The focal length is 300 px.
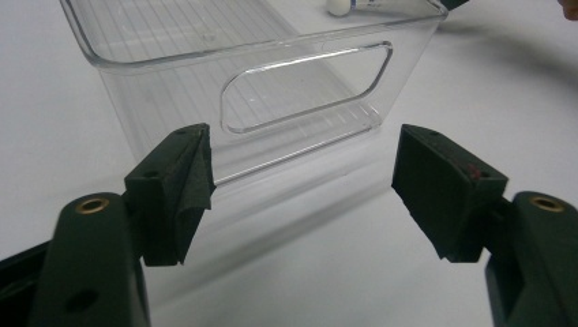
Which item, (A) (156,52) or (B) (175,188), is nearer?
(B) (175,188)

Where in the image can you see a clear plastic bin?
(307,87)

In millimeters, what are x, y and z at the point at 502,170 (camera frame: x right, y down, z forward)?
(146, 5, 201)

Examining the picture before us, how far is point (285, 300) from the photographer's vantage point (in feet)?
0.42

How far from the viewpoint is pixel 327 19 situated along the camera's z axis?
0.952 feet

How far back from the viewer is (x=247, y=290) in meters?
0.13

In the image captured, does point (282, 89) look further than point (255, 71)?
Yes

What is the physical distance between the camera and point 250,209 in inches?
5.98

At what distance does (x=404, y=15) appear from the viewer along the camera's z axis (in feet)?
0.55

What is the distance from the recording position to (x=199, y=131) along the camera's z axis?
0.10m

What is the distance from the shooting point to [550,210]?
68mm

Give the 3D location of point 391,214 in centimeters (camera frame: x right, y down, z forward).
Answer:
(5.7, 2.8, 16.5)

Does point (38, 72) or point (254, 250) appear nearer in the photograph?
point (254, 250)

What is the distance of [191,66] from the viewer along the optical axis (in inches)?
3.52

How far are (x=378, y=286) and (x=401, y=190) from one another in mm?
58

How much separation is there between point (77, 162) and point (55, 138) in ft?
0.07

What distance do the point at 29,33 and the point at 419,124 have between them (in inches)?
11.12

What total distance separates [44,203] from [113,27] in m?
0.15
